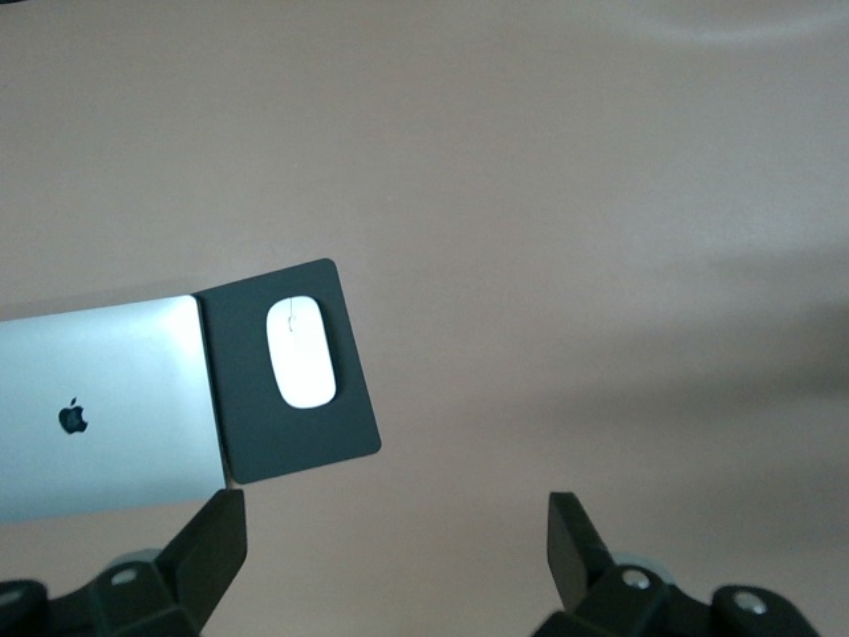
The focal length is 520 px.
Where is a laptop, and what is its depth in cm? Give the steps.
Pixel: (108, 414)
Edge pixels: (89, 310), (114, 509)
Size in the image = sqrt((114 - 89)^2 + (509 - 310)^2) = 201 px
Actual size: about 21.0 cm
Depth = focal length * actual size / size in the image = 520 * 21.0 / 201 = 54.3 cm
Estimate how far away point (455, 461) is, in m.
0.528
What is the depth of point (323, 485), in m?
0.534
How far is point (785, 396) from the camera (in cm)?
51.5
